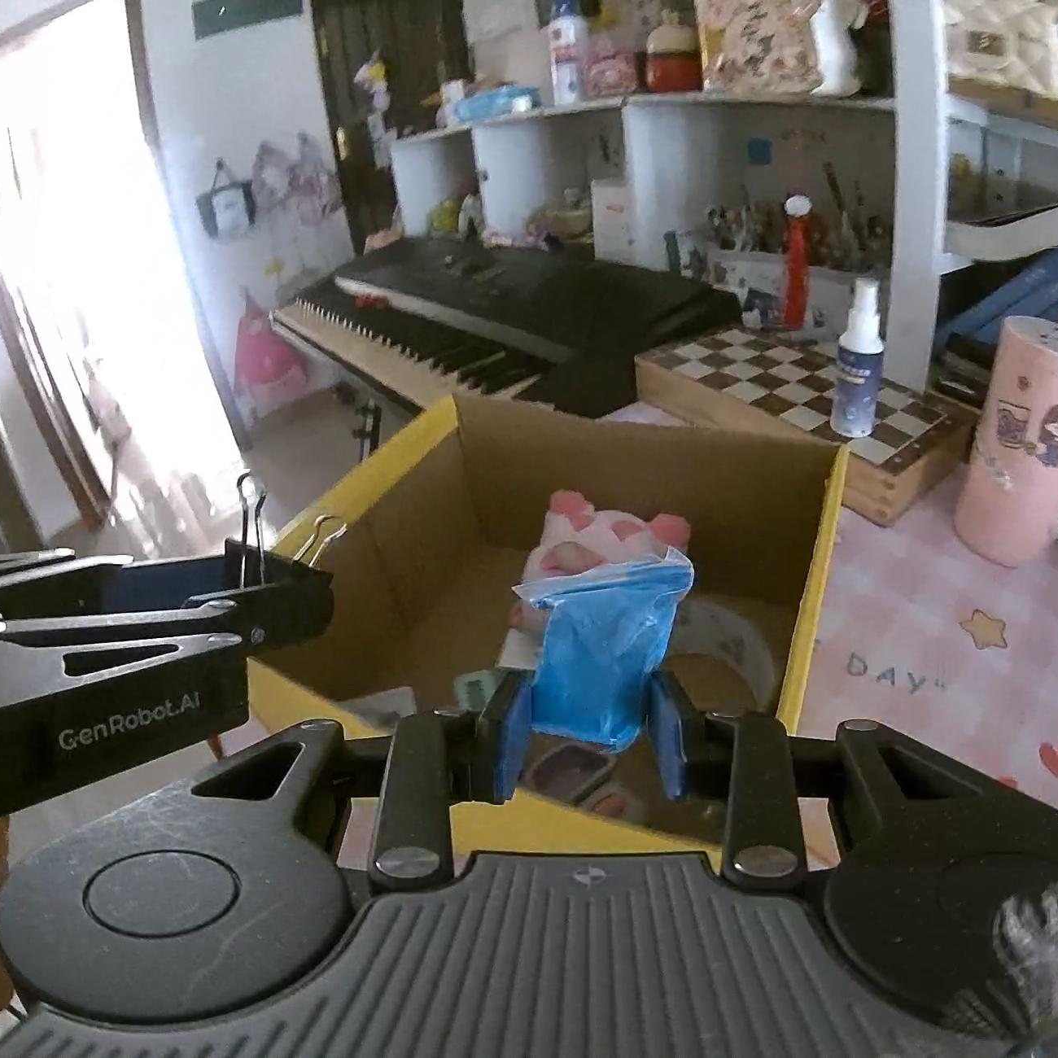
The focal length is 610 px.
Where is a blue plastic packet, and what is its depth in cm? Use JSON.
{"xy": [609, 615], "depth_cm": 14.2}
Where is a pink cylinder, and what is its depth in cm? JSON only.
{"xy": [1053, 376], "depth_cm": 27.6}
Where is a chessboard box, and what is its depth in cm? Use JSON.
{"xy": [714, 380], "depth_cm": 50.8}
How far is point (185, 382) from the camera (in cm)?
228.6
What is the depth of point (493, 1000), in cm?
3.8
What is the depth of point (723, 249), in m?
0.736
